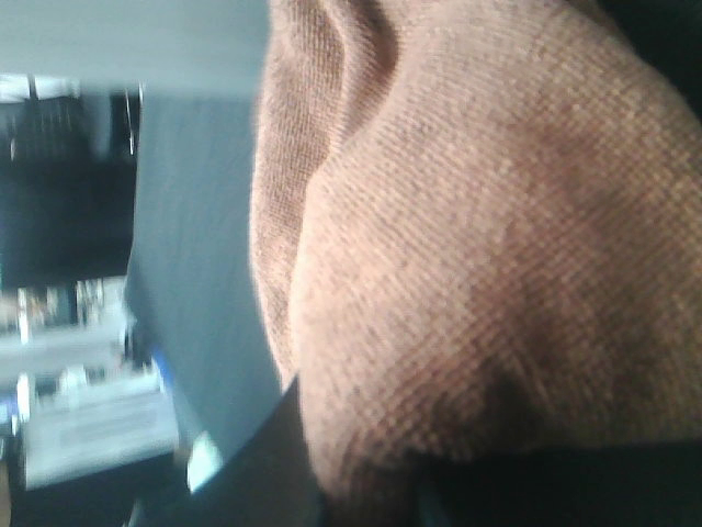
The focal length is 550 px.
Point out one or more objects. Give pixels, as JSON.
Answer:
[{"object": "towel", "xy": [495, 275]}]

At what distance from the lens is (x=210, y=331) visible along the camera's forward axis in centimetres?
38.5

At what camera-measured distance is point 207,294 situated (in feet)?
1.264

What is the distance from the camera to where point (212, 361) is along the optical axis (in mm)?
384
